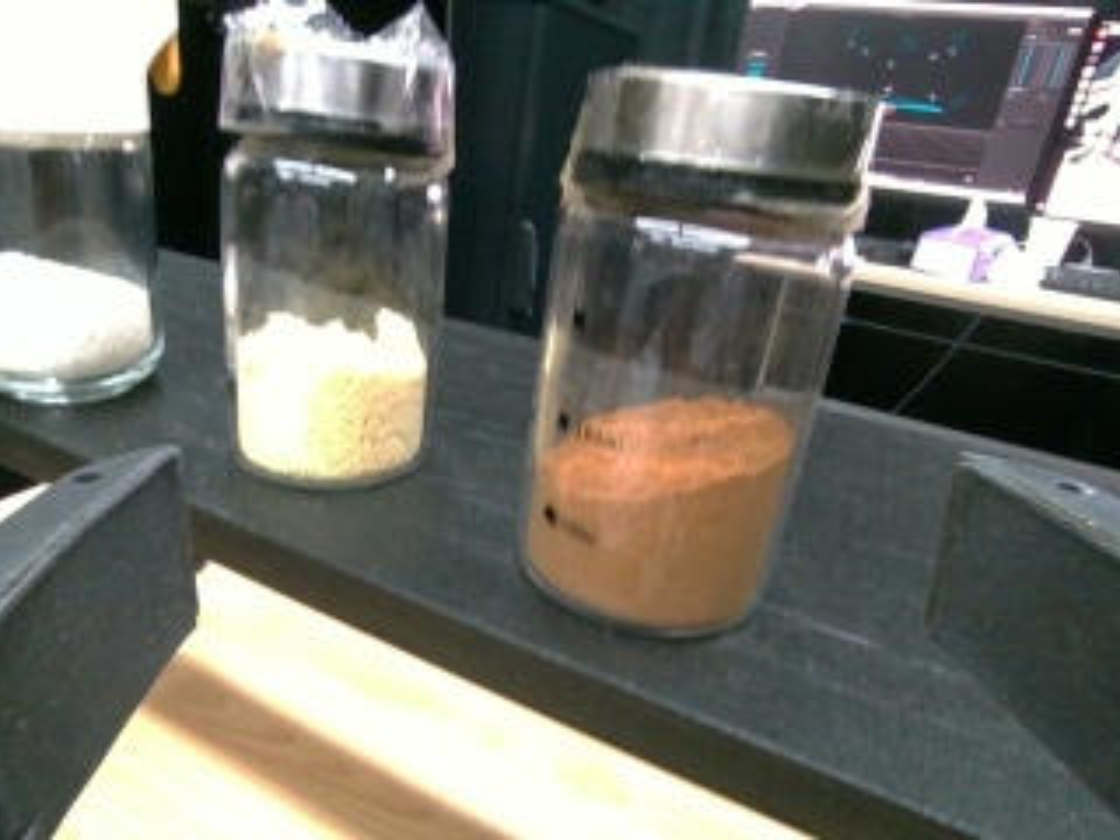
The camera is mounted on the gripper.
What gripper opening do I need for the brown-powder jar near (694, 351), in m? 0.056 m
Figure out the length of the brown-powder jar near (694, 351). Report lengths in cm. 10.4 cm
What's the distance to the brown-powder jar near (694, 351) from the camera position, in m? 0.136 m
